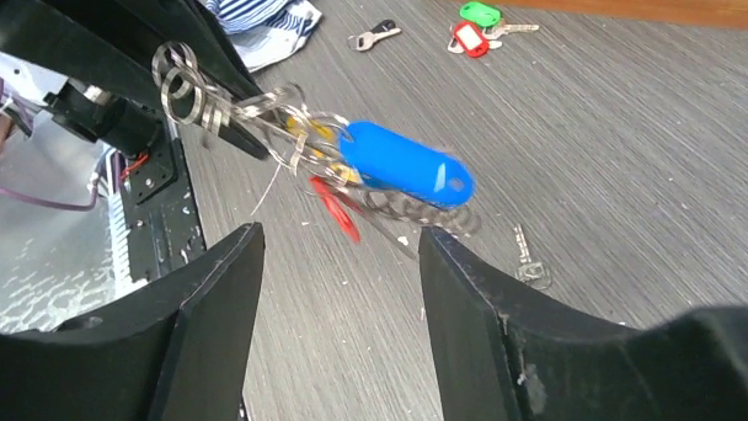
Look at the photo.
Would pulling the blue tag at (x=391, y=160) toward the silver key at (x=530, y=273) mean dragging it to the left in the image?
No.

If the blue tag at (x=391, y=160) tows the silver key at (x=530, y=273) behind it, which way is the pair heading in the image, right or left?
Left.

Towing the red tag at (x=470, y=37) and the blue tag at (x=391, y=160) away from the lens together, is the red tag at (x=470, y=37) the trailing one?
No.

